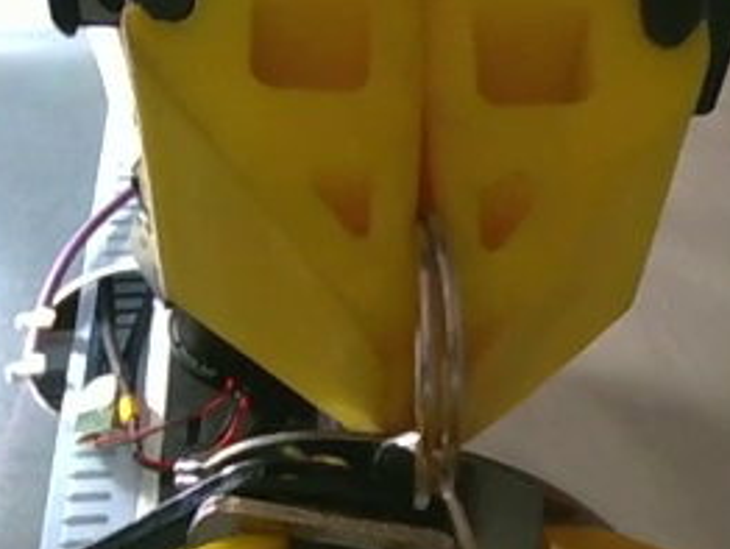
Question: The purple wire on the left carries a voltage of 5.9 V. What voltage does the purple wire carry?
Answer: 5.9 V

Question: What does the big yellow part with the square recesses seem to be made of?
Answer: It seems to be made of plastic.

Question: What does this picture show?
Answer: It shows a close view of a large yellow part with recesses in it, with bent metal wire, cables and dark parts below and beside it.

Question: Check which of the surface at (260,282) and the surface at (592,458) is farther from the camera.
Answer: the surface at (592,458)

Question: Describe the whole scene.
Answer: A large yellow part that narrows toward the bottom fills much of the view, with square and triangular recesses and a groove down its middle. Shiny bent metal wire runs from the groove toward dark and metallic parts at the bottom. Thin red, black and purple wires are on the left beside a pale slotted strip, and a plain greyish surface is on the right.

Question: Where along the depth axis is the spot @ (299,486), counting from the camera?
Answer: 9.4 cm

